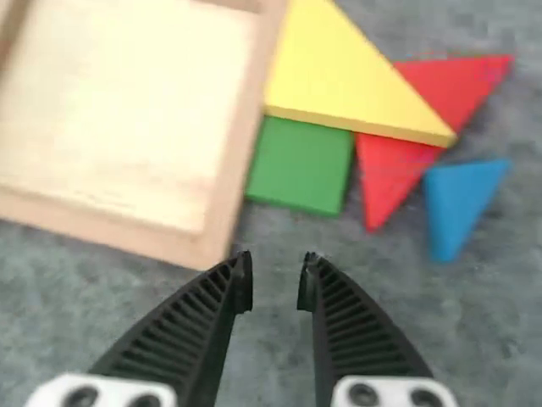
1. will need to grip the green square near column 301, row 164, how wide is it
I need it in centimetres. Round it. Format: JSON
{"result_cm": 4}
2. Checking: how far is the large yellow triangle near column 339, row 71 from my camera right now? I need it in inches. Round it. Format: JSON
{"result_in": 6}
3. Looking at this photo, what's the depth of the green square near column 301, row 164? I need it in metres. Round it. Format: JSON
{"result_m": 0.15}
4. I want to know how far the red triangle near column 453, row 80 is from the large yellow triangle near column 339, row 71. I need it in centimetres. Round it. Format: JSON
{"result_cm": 5}
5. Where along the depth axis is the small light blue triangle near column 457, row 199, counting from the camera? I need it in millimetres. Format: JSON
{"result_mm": 141}
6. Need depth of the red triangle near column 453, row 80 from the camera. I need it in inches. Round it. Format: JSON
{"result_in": 6}
